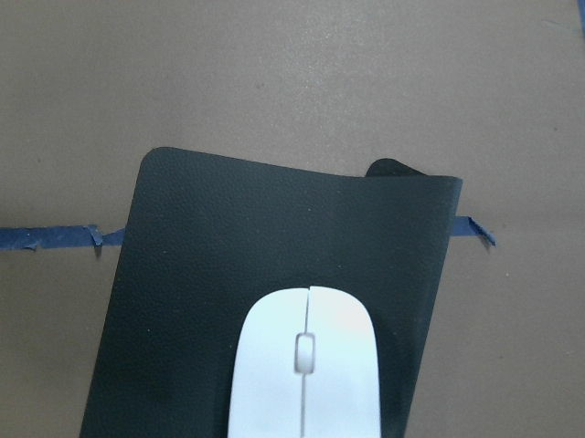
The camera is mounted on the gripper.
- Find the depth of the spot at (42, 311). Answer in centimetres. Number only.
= 18
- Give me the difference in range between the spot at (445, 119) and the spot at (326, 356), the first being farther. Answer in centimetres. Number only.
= 7
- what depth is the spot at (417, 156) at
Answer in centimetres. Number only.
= 22
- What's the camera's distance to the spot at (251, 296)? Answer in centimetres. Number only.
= 19
